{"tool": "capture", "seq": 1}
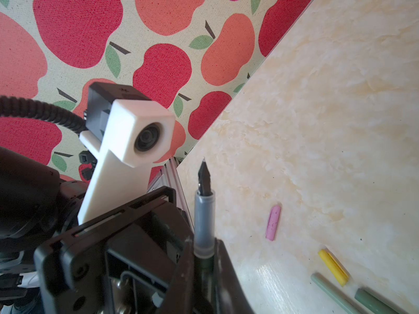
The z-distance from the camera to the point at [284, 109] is 39.3 centimetres.
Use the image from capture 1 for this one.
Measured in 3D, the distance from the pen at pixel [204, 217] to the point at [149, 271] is 4.4 centimetres.
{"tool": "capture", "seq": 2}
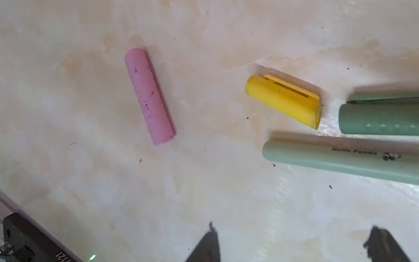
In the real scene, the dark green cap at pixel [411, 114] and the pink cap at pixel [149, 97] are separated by 15.3 centimetres, point to point.
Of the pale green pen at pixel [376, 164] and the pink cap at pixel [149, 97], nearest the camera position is the pale green pen.
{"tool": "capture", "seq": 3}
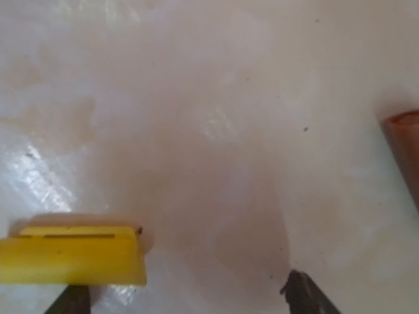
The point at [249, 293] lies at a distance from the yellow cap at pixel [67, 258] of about 5.9 centimetres.
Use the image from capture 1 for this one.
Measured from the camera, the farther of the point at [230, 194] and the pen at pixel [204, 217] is the point at [230, 194].
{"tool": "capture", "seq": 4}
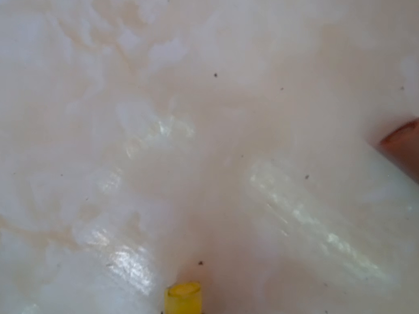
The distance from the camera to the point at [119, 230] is 9.9 centimetres.
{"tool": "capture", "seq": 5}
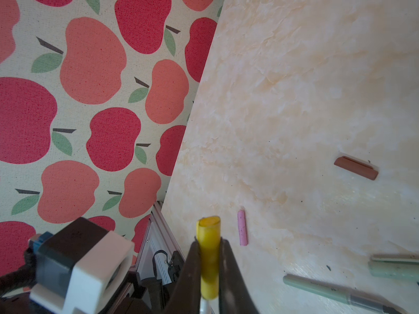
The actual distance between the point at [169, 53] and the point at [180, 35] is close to 6.2 centimetres.
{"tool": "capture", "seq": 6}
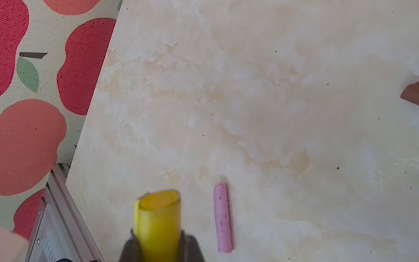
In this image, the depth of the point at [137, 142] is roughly 47.2 centimetres.
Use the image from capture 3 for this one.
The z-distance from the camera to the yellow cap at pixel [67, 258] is 9.0 centimetres.
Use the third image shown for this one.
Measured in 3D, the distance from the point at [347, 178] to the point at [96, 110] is 7.7 centimetres.
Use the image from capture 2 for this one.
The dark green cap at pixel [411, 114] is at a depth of 11.8 centimetres.
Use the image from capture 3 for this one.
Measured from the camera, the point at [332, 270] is 11.1 centimetres away.
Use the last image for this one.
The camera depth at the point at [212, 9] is 38.7 centimetres.
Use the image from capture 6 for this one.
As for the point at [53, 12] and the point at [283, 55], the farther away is the point at [53, 12].
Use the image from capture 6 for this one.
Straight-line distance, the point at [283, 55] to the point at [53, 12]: 39.7 centimetres.
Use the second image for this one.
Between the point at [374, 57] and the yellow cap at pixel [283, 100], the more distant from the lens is the yellow cap at pixel [283, 100].
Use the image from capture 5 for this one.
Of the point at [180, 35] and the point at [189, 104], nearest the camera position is the point at [180, 35].
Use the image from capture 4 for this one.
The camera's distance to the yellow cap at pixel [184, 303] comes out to 8.4 centimetres.
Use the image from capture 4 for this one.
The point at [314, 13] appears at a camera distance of 9.1 centimetres.
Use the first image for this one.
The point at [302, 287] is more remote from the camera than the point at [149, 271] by 18.2 centimetres.
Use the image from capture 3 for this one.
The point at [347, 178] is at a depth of 10.0 centimetres.
